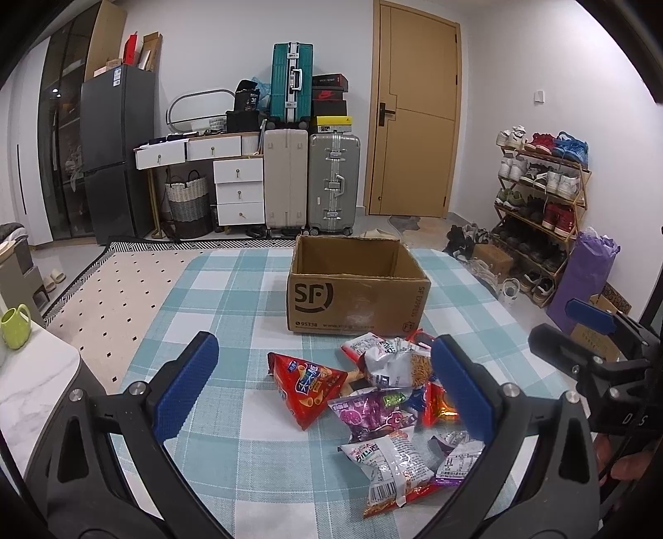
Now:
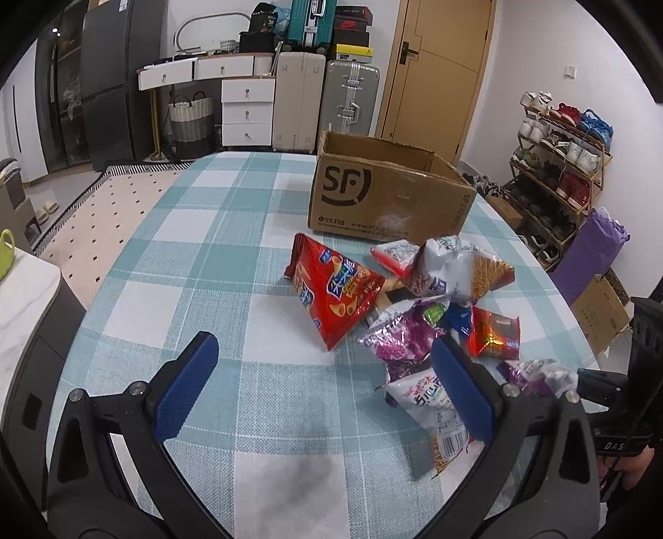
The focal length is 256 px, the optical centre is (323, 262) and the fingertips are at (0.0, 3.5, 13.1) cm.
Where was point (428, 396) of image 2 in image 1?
[363, 456]
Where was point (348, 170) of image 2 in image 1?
[313, 285]
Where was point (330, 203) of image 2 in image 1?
[303, 311]
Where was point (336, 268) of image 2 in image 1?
[301, 373]
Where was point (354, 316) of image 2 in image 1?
[322, 404]
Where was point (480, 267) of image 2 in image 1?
[417, 362]
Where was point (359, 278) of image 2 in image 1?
[322, 378]
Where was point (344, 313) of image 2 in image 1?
[312, 404]
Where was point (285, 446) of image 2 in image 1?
[271, 497]
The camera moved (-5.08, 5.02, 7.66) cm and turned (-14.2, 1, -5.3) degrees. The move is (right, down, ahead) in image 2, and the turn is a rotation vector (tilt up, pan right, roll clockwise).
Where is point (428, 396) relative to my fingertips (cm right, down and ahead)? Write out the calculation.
In image 1: (363, 456)
Lens distortion: too large to triangulate
Depth ~ 15.5 cm
Right of the camera ~ 7.5 cm
Down from the camera ~ 9.7 cm
Offset = (right, down, depth) - fingertips = (7.5, 9.7, 15.5) - (0.0, 3.5, 13.1) = (7.5, 6.2, 2.4) cm
Between the fingers? no
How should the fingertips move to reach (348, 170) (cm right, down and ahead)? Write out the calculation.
In image 1: (313, 285)
Lens distortion: too large to triangulate
Depth ~ 29.0 cm
Right of the camera ~ 3.0 cm
Down from the camera ~ -11.0 cm
Offset = (right, down, depth) - fingertips = (3.0, -11.0, 29.0) - (0.0, 3.5, 13.1) = (3.0, -14.5, 15.9) cm
Between the fingers? no
